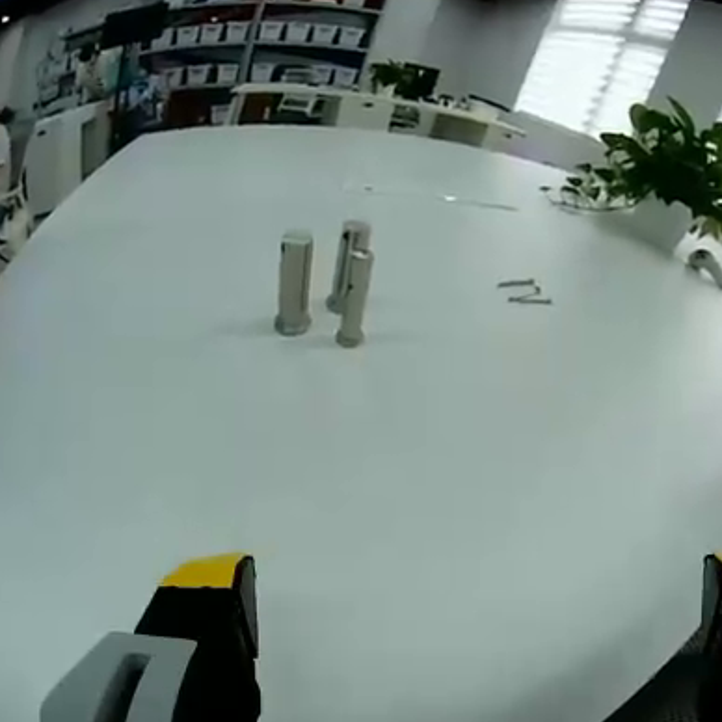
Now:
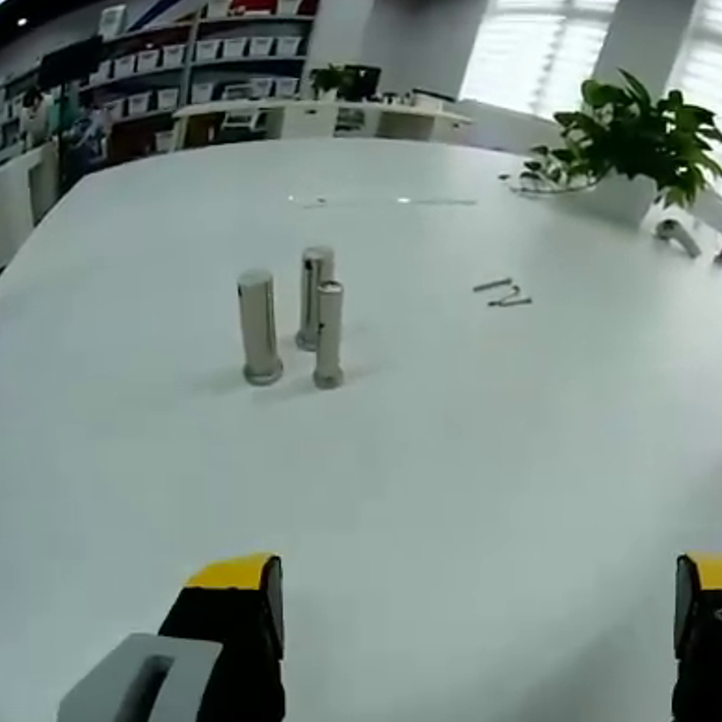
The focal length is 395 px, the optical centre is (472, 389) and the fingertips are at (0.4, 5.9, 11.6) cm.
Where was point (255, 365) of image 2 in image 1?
[286, 317]
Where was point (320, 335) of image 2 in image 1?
[348, 297]
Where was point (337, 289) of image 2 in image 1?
[367, 256]
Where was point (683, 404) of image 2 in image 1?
[685, 420]
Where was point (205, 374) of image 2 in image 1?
[236, 320]
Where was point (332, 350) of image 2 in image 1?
[356, 313]
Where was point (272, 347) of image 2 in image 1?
[304, 302]
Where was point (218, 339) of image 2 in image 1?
[253, 289]
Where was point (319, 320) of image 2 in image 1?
[348, 283]
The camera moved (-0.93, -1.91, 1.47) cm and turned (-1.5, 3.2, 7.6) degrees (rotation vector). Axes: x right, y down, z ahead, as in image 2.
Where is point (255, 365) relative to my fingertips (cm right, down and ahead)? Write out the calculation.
Match in image 1: (286, 317)
Lens distortion: significant, but it mostly cancels in the depth
With the camera's turn undone = (286, 317) rotated by (1.5, -3.2, -7.6) degrees = (248, 332)
Disparity in y = 332 - 365 = -33 px
Pixels from centre = 332 - 389 = -57 px
Depth = (focal length × move down - pixels from centre × move ahead) / disparity = (395 × (-1.91) - (-57) × 1.47) / (-33) = (-754.45 - (-83.79)) / (-33) = -670.66 / (-33) = 20.3 cm
Right of the camera ≈ -12.5 cm
Down from the camera ≈ -1.4 cm
From the fingertips = (right, down, depth) - fingertips = (-12.5, -1.4, 20.3) - (0.4, 5.9, 11.6) = (-12.9, -7.3, 8.7) cm
Between the fingers? no
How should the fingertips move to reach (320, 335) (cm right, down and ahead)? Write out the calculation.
Match in image 1: (348, 297)
Lens distortion: small
With the camera's turn undone = (348, 297) rotated by (1.5, -3.2, -7.6) degrees = (310, 303)
Disparity in y = 303 - 335 = -32 px
Pixels from centre = 303 - 389 = -86 px
Depth = (focal length × move down - pixels from centre × move ahead) / disparity = (395 × (-1.91) - (-86) × 1.47) / (-32) = (-754.45 - (-126.42)) / (-32) = -628.03 / (-32) = 19.6 cm
Right of the camera ≈ -8.0 cm
Down from the camera ≈ -2.8 cm
From the fingertips = (right, down, depth) - fingertips = (-8.0, -2.8, 19.6) - (0.4, 5.9, 11.6) = (-8.4, -8.7, 8.0) cm
Between the fingers? no
